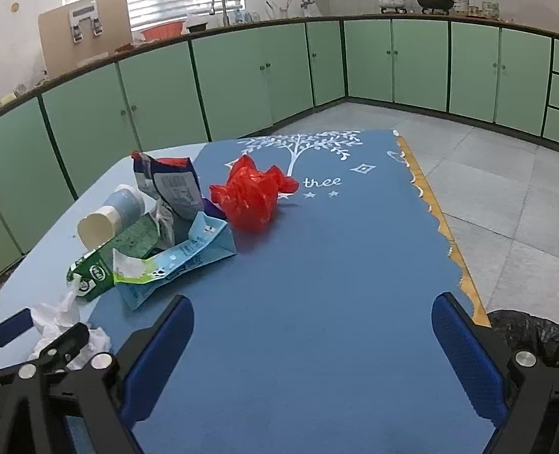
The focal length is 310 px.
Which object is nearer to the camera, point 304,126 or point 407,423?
point 407,423

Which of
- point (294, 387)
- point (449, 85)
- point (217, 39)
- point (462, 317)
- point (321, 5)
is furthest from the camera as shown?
point (321, 5)

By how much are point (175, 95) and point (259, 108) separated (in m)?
0.608

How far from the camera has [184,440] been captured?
0.473ft

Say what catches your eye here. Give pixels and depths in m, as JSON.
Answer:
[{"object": "black-lined bin", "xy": [540, 338], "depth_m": 0.314}]

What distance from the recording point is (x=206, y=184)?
16.02 inches

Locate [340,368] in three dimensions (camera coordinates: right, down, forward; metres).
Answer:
(0.036, 0.090, 0.175)

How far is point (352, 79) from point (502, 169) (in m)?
1.567

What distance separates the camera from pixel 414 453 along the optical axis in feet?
0.390

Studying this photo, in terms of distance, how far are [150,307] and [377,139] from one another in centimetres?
39.0

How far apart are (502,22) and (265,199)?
6.751 ft

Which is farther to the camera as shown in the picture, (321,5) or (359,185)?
(321,5)

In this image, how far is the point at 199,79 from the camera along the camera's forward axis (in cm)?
156.0

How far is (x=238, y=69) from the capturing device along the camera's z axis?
5.547ft

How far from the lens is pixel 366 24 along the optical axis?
1.928m

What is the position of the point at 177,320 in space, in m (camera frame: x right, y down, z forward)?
(-0.036, 0.033, 0.100)

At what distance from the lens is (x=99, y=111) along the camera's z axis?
1265mm

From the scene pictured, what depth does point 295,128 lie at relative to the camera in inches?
80.95
